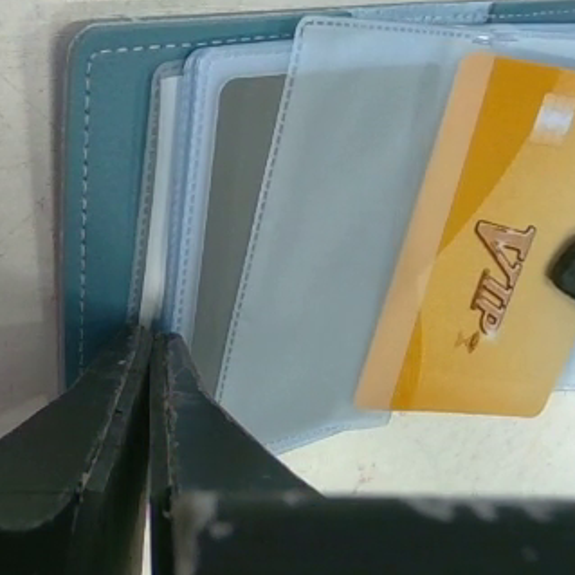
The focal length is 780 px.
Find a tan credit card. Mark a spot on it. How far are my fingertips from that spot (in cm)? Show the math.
Where the fingertips would meet: pixel (149, 345), depth ≈ 14.9 cm
Tan credit card: pixel (548, 139), depth ≈ 16.7 cm
Forward = object depth - fingertip depth = 16.7 - 14.9 = 1.8 cm
Right of the fingertips ≈ 8.5 cm
Down from the fingertips ≈ -4.2 cm
Straight-line distance = sqrt(forward^2 + right^2 + down^2) = sqrt(1.8^2 + 8.5^2 + (-4.2)^2) = 9.7 cm
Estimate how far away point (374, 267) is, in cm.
17.0
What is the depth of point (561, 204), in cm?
17.5
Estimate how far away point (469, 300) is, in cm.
18.2
